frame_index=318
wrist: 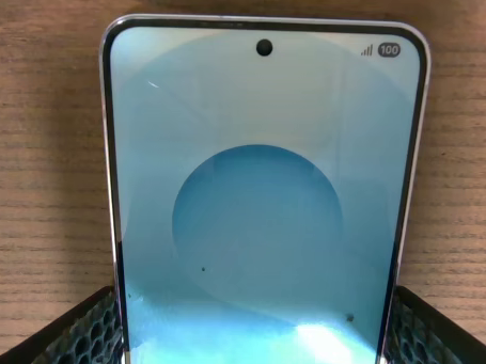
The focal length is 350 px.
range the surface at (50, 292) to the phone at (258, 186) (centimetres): 6.6
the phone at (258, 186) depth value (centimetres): 7.9
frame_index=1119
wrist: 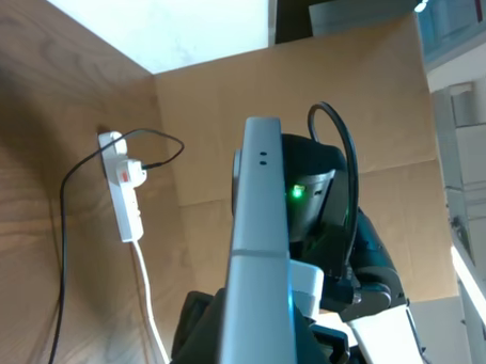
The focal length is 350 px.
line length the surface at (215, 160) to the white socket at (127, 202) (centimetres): 44.6
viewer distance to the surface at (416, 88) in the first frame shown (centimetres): 7.4
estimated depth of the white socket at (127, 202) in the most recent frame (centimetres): 65.4
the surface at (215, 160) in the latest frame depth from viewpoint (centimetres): 106.8
